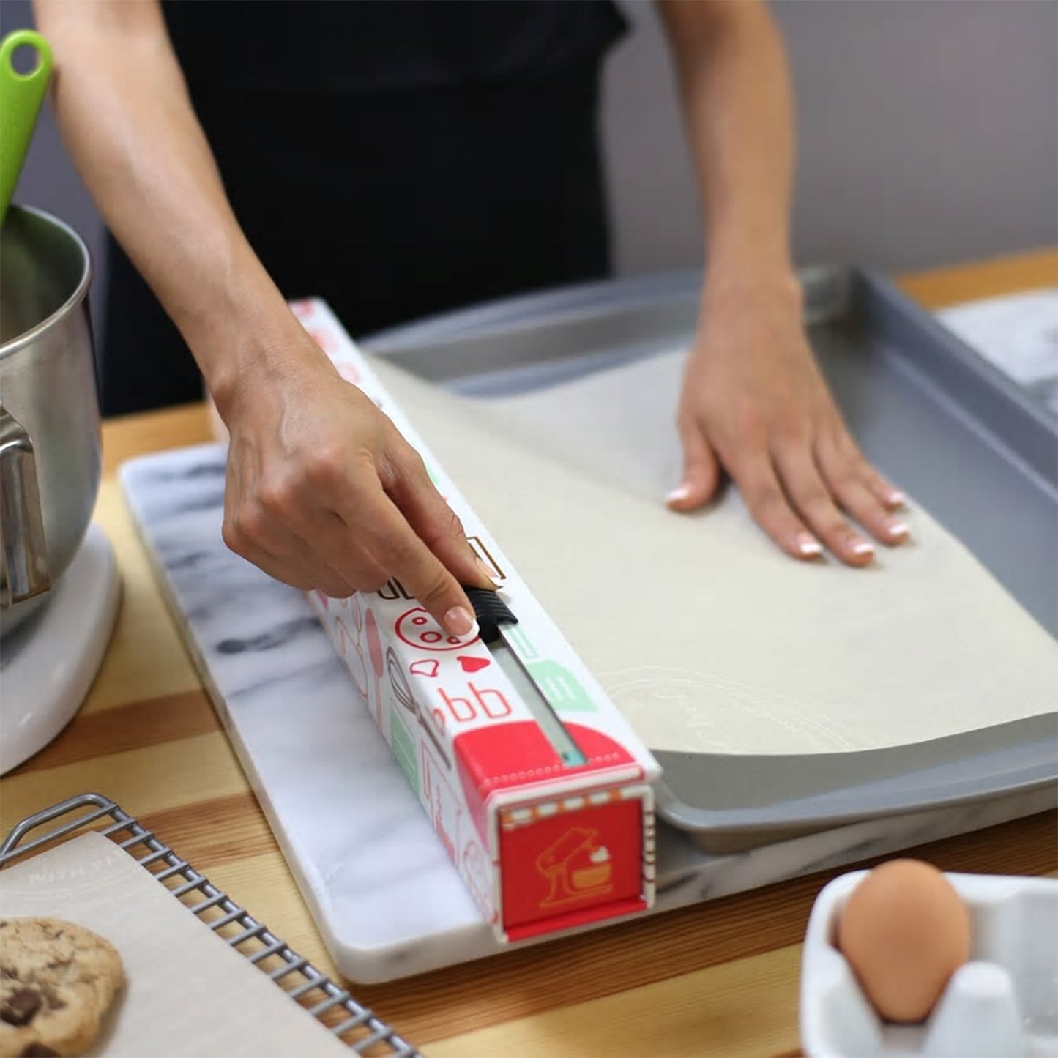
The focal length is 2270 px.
What's the camera's distance to the red and white box at pixel (493,734)? around 85.5 cm
In terms of distance from the camera, by what margin does pixel (249,821) exceed the brown egg at pixel (905,937)? around 16.9 cm
From where the camera is, is the red end cap of box at pixel (572,867) the more distant one compared to pixel (873,495)? (Y/N) N
